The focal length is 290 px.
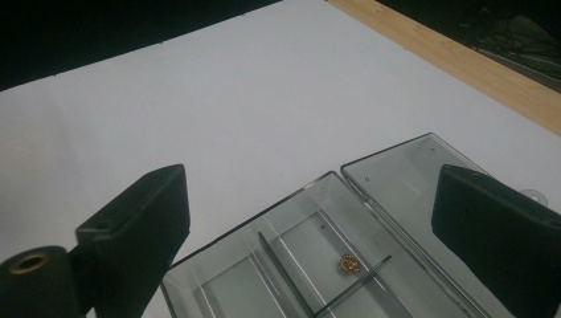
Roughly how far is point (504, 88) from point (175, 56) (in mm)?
399

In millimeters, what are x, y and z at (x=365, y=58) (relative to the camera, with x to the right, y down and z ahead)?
(105, -123, 353)

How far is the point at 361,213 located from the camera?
18.8 cm

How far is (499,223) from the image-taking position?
0.07 metres

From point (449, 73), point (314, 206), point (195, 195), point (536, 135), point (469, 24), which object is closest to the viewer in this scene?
point (314, 206)

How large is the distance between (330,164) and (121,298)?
0.21 metres

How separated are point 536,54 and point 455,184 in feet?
6.20

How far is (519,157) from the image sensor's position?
255 mm

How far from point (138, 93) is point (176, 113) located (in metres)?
0.06

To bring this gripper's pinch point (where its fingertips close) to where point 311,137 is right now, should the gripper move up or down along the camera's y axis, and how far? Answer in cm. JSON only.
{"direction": "up", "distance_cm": 2.7}

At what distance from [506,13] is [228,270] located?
6.806 ft

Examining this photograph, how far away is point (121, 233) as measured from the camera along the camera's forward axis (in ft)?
0.20

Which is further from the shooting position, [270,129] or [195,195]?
[270,129]

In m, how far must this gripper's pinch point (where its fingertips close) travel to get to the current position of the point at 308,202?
0.09

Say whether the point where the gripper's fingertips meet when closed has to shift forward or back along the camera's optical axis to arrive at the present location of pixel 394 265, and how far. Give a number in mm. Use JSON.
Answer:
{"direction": "forward", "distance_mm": 65}

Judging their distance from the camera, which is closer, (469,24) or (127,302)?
(127,302)

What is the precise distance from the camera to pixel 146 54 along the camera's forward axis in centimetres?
37.0

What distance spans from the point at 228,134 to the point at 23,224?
0.588 feet

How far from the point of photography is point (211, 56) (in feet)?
1.20

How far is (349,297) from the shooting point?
0.18m

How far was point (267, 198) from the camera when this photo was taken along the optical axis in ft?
0.78

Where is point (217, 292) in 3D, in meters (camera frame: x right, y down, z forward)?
(-0.042, 0.089, 0.191)

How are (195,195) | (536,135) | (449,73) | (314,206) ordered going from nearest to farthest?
(314,206)
(195,195)
(536,135)
(449,73)

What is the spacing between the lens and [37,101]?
31.7 centimetres

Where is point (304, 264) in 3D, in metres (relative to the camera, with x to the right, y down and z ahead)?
(0.017, 0.074, 0.201)

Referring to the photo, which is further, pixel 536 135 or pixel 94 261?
pixel 536 135

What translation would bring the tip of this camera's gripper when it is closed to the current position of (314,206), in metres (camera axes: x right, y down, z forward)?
(0.016, 0.028, 0.100)
